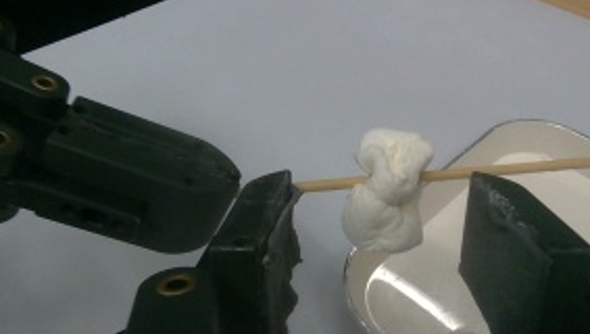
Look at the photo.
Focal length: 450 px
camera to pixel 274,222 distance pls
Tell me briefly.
7.9 cm, roughly.
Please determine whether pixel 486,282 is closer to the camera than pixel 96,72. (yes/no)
Yes.
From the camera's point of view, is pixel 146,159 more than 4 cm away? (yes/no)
Yes.
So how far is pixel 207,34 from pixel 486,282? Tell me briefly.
Looks like 32.0 cm.
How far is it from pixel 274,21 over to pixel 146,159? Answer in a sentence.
I get 28.2 cm.
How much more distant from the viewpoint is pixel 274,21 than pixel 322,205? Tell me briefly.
By about 13.4 cm.
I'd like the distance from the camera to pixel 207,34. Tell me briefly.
Roughly 36.1 cm from the viewpoint.
